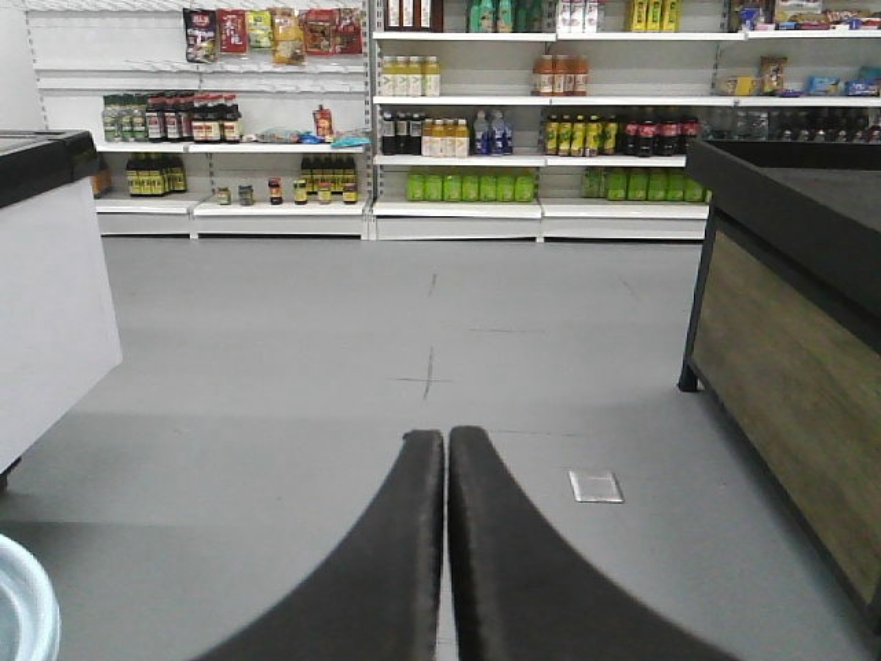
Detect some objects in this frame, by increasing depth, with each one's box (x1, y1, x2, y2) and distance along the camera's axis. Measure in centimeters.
1. white store shelf: [545, 156, 686, 168]; 356.6 cm
2. white store shelf: [373, 154, 545, 168]; 358.7 cm
3. snack bag: [246, 10, 273, 50]; 363.6 cm
4. snack bag: [183, 8, 217, 63]; 363.7 cm
5. snack bag: [270, 8, 304, 65]; 364.5 cm
6. snack bag: [217, 10, 248, 54]; 364.5 cm
7. small jar: [238, 185, 255, 207]; 367.8 cm
8. small jar: [293, 178, 308, 205]; 370.3 cm
9. white store shelf: [541, 198, 709, 220]; 370.8 cm
10. small jar: [317, 182, 332, 204]; 371.4 cm
11. small jar: [343, 182, 358, 204]; 372.4 cm
12. white store shelf: [373, 196, 542, 220]; 373.5 cm
13. green can: [443, 175, 463, 202]; 374.6 cm
14. green can: [606, 168, 628, 201]; 375.0 cm
15. green can: [406, 174, 425, 201]; 375.5 cm
16. green can: [647, 168, 668, 201]; 376.4 cm

